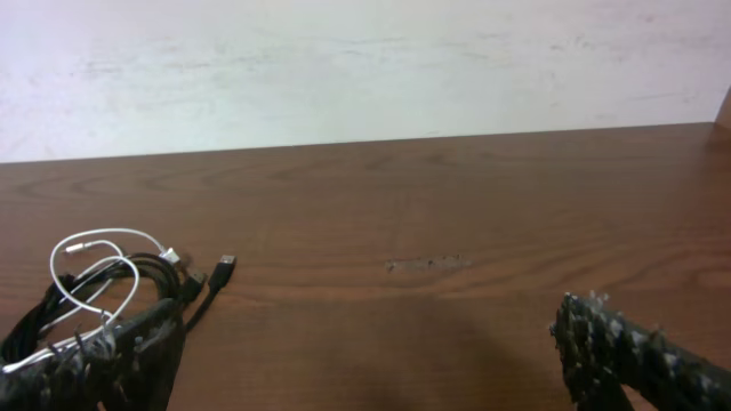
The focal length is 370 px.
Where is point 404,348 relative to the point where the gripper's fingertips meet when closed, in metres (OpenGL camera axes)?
(0.032, -0.073, -0.182)

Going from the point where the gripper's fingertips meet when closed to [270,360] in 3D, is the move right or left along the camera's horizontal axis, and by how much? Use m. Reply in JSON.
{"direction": "left", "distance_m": 0.069}

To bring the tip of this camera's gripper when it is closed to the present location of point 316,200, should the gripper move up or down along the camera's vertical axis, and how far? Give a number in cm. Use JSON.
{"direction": "up", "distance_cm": 3.9}

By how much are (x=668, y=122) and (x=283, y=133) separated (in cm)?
61.6

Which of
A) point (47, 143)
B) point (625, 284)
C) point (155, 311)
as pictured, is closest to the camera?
point (155, 311)

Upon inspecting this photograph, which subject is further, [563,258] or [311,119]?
[311,119]

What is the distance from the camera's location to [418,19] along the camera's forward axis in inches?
20.24

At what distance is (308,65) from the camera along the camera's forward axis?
55.0 cm

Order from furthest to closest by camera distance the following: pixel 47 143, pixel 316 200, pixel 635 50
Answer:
pixel 47 143 → pixel 635 50 → pixel 316 200

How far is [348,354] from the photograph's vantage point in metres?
0.276

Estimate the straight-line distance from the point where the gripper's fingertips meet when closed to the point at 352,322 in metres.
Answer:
0.215

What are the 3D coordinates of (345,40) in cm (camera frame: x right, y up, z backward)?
(-2.4, 23.5, -53.0)

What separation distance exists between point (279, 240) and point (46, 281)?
0.235 metres

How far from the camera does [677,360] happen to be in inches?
2.44

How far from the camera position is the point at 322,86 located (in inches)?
22.26

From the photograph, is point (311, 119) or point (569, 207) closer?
point (569, 207)

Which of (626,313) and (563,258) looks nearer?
(626,313)

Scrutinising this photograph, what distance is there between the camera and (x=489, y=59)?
539mm

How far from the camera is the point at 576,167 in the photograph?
486 millimetres

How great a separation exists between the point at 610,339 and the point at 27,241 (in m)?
0.575

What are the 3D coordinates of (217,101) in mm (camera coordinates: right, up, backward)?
(-227, 162, -581)

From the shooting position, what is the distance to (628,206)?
406 mm

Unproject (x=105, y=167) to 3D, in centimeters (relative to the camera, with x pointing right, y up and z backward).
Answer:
(-41.7, 6.0, -59.8)

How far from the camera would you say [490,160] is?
0.519m

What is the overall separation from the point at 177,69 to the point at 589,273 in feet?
1.951

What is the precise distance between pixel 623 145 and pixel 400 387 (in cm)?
49.5

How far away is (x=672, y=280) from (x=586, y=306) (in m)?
0.314
